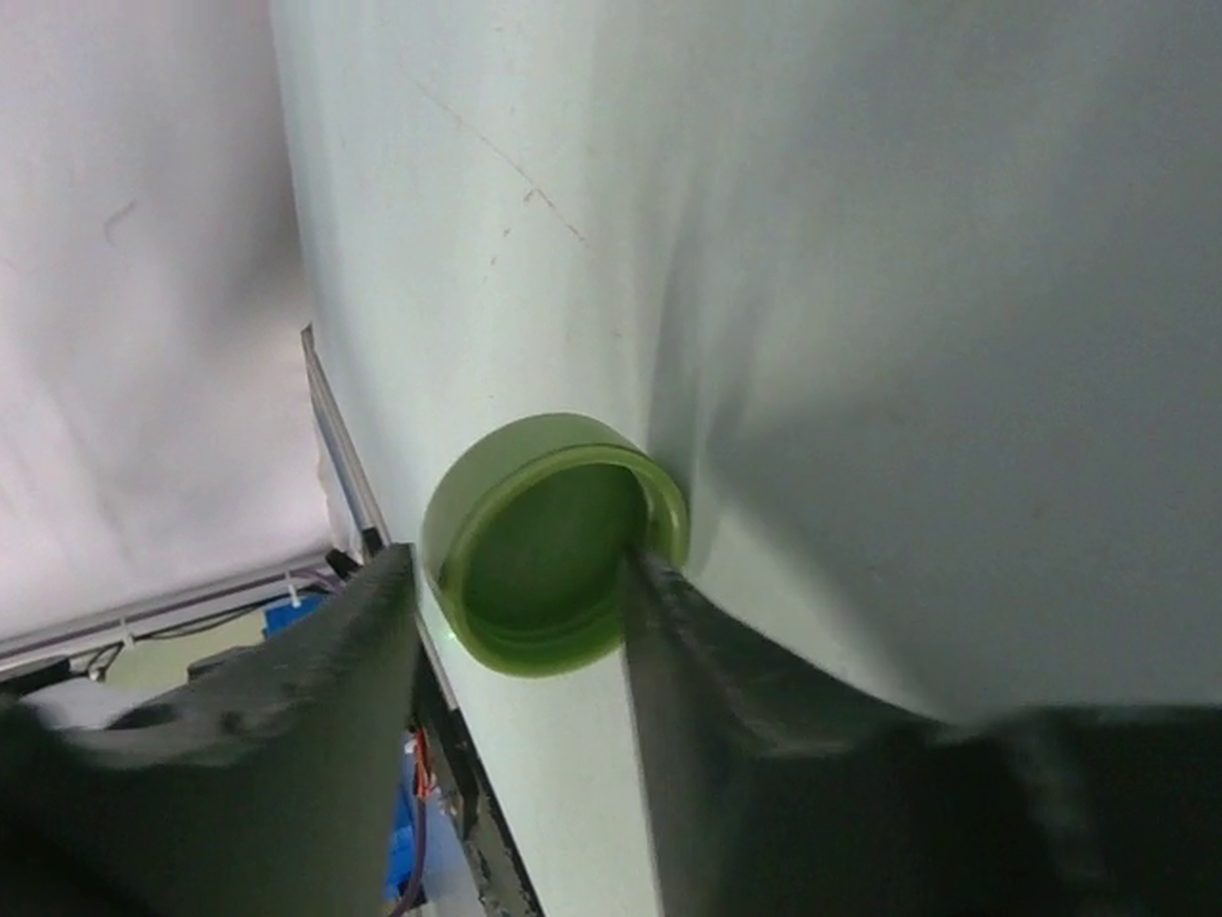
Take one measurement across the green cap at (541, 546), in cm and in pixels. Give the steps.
Actual size ≈ 4.6 cm
Endpoints: (463, 646), (627, 440)
Apparent size = √((627 − 463)² + (646 − 440)²) = 263 px
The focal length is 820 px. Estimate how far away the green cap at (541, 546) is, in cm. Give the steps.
Distance = focal length × actual size / apparent size = 820 × 4.6 / 263 = 14.3 cm
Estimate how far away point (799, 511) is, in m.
0.126
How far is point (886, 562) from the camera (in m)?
0.111
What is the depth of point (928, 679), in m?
0.108
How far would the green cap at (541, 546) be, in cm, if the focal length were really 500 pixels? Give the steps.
Distance = focal length × actual size / apparent size = 500 × 4.6 / 263 = 8.7 cm
